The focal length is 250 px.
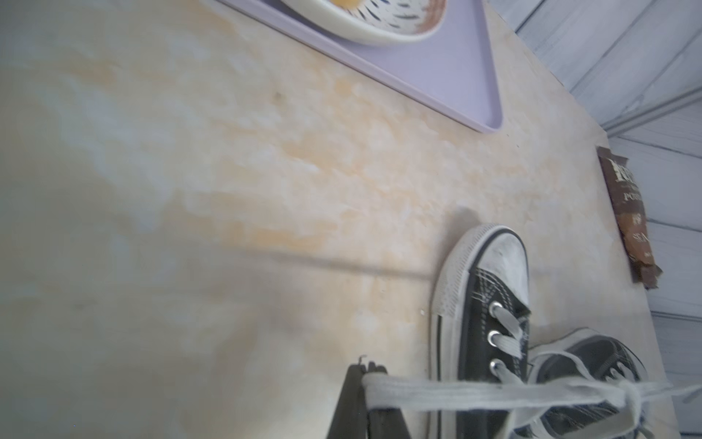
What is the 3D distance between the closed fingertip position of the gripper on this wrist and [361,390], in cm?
2.0

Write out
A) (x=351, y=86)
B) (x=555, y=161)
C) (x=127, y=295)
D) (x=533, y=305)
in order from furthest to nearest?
1. (x=555, y=161)
2. (x=533, y=305)
3. (x=351, y=86)
4. (x=127, y=295)

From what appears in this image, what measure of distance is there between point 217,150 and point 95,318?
0.076 m

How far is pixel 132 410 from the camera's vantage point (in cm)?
8.6

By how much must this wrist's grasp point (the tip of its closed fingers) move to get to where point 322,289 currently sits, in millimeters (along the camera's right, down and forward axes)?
(-20, -21, 38)

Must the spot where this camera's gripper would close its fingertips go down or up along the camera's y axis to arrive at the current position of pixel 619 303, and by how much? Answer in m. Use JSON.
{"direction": "down", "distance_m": 0.060}

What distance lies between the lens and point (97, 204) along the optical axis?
92 millimetres

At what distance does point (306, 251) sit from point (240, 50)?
4.26 inches

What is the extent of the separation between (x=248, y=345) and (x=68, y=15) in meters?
0.143

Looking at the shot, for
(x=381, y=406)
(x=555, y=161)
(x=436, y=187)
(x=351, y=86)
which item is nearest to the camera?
(x=381, y=406)

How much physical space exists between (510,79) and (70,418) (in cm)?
47.1

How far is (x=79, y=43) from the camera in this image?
0.097 m

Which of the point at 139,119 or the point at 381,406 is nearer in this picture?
the point at 381,406

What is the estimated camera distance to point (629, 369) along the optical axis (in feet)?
0.802

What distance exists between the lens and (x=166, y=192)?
104 millimetres

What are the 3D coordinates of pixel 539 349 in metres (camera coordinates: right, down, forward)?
(0.161, 0.098, 0.219)

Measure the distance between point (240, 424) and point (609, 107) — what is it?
2.852ft

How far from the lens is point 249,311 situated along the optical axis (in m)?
0.113

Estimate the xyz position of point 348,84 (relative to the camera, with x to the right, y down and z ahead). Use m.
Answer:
(-0.007, -0.096, 0.170)

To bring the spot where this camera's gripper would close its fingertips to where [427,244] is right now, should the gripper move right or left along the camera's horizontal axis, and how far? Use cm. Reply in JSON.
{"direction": "right", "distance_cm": 5.1}

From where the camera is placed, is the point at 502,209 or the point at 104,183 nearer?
the point at 104,183

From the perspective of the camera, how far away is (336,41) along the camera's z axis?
6.59 inches

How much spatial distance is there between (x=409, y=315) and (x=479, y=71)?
0.276 m

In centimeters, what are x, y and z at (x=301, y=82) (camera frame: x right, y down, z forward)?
(-3.5, -8.6, 15.0)

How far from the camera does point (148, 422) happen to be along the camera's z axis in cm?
8.8

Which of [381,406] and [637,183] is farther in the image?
[637,183]

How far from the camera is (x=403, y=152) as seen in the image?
19.0 centimetres
